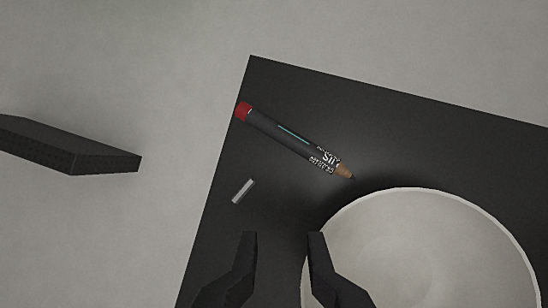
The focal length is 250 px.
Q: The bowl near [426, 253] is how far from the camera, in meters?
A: approximately 0.24 metres
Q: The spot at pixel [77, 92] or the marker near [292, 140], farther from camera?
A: the spot at pixel [77, 92]
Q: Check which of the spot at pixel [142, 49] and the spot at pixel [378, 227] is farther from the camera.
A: the spot at pixel [142, 49]
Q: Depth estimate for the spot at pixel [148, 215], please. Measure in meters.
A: approximately 1.31 metres
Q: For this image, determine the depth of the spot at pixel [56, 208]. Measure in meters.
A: approximately 1.39 metres
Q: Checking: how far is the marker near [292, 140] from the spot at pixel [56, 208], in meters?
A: approximately 1.72 metres
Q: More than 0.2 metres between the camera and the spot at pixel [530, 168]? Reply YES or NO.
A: YES
